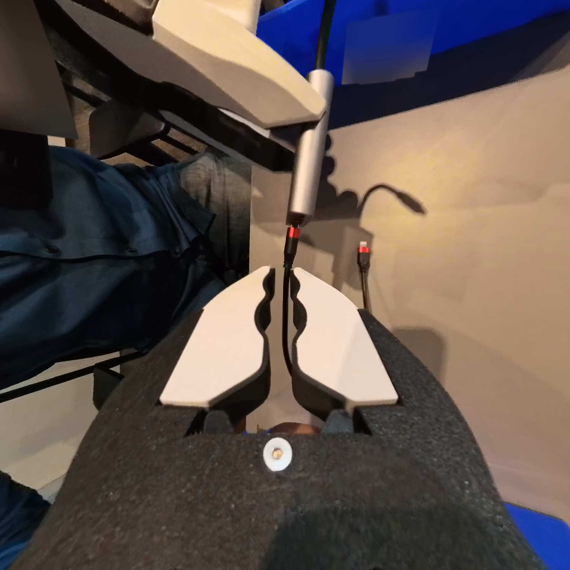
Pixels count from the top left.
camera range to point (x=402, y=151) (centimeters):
21.7
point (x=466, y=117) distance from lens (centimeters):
19.5
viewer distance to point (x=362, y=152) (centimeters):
23.3
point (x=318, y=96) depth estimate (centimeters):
8.3
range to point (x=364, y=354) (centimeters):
7.6
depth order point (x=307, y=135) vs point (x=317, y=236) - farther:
point (x=317, y=236)
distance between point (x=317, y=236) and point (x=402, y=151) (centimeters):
10.8
